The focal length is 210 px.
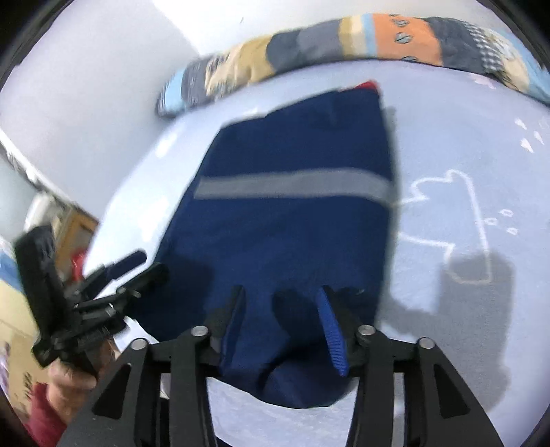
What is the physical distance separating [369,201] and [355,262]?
0.05 m

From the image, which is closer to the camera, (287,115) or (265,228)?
(265,228)

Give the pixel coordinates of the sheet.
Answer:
[464, 206]

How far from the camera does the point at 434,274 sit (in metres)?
0.13

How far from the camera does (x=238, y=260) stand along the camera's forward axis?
0.17m

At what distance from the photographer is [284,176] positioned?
0.613 ft

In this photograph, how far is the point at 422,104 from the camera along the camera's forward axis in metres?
0.22

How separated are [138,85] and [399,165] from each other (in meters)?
1.07

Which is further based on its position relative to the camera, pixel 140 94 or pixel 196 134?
pixel 140 94

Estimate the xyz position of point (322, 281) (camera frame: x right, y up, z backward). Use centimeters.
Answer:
(2.9, -3.2, -13.8)

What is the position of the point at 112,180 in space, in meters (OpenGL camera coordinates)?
(-0.675, 0.216, -0.638)

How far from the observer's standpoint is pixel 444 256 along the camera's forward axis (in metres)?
0.13

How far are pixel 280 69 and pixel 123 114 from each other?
0.69m

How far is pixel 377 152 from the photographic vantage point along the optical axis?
17.0 cm

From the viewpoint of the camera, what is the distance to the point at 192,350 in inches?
2.45

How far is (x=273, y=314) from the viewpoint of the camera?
137 mm

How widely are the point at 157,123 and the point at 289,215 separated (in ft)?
3.18

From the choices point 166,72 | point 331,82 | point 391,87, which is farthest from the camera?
point 166,72
